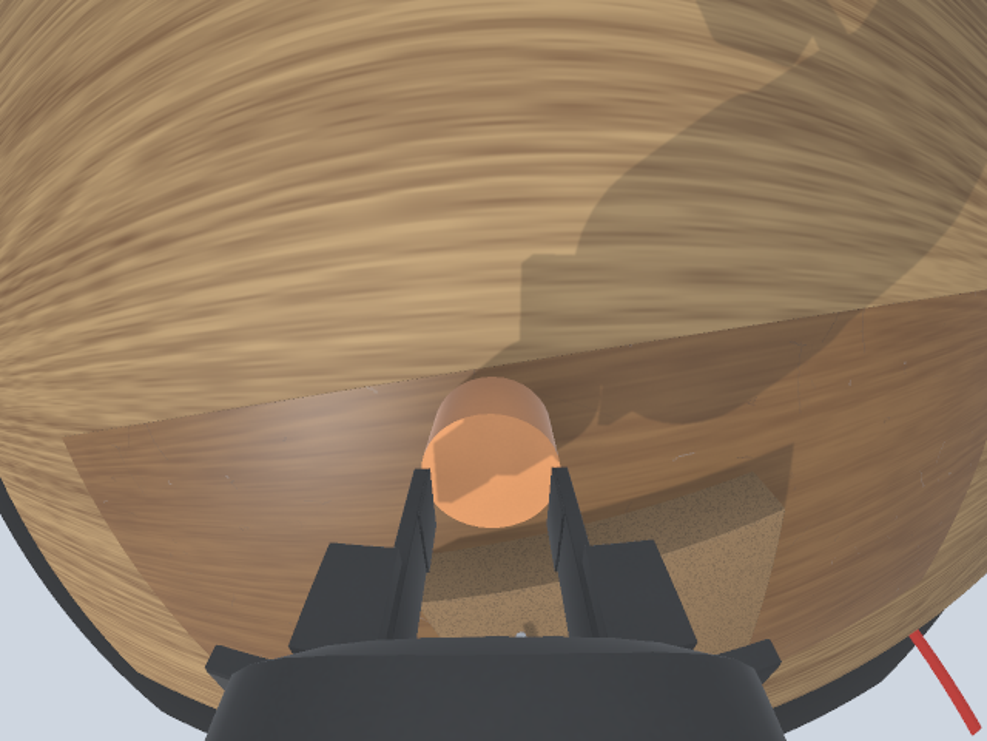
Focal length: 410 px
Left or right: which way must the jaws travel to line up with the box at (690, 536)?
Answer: right
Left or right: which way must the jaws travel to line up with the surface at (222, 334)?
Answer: left
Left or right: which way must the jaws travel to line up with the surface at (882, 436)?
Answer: right
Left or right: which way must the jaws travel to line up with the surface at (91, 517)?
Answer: left
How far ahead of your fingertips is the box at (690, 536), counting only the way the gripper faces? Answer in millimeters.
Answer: 8
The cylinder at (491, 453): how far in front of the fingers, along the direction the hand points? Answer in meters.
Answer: 0.006
